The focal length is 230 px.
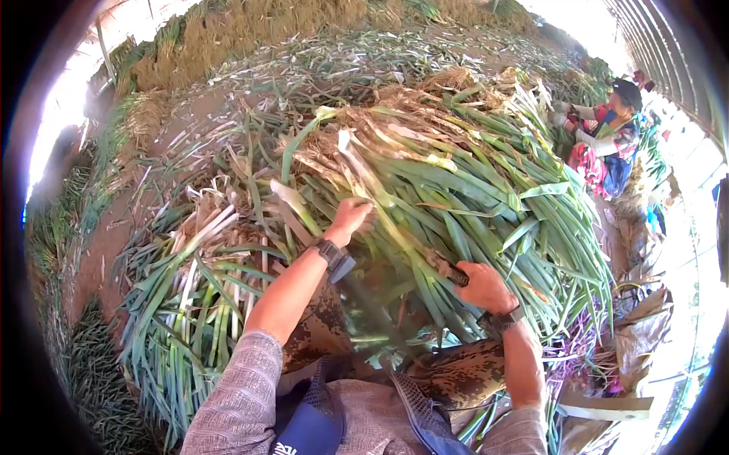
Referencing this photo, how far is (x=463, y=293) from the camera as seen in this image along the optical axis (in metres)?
0.43

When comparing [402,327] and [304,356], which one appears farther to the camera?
[402,327]

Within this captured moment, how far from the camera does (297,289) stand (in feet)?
1.19

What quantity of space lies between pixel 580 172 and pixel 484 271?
112.0 cm

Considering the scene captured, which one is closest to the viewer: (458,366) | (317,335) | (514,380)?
(514,380)

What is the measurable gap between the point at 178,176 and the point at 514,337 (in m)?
1.72

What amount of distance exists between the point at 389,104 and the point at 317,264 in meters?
0.59

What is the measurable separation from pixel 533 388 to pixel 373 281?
47.5 centimetres

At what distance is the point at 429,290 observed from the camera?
0.55 m

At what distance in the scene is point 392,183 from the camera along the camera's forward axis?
616 mm

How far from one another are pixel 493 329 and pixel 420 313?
0.22 metres

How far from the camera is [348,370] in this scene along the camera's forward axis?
1.427 ft

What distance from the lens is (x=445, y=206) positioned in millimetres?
548

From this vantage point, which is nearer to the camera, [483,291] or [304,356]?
[483,291]

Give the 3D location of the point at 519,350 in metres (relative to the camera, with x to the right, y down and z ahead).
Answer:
(0.252, 0.218, 0.327)

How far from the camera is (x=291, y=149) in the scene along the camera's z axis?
0.69 m

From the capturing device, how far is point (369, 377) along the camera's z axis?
392 millimetres

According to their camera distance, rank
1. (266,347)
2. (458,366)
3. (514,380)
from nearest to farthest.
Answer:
(266,347)
(514,380)
(458,366)

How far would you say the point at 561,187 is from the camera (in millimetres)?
484

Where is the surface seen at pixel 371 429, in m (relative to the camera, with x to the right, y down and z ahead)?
(-0.011, 0.243, 0.207)

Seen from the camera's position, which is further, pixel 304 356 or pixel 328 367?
pixel 304 356

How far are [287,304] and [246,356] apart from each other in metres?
0.12

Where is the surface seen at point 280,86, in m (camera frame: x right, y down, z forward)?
(-0.716, -1.034, 1.320)
